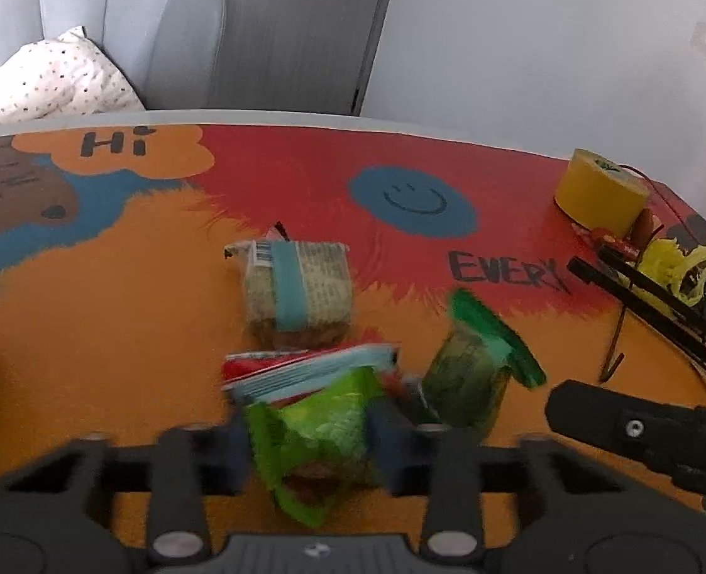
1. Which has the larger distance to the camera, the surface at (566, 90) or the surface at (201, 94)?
the surface at (566, 90)
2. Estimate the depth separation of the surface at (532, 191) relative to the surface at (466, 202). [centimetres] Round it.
5cm
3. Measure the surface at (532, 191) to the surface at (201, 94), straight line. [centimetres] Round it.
59cm
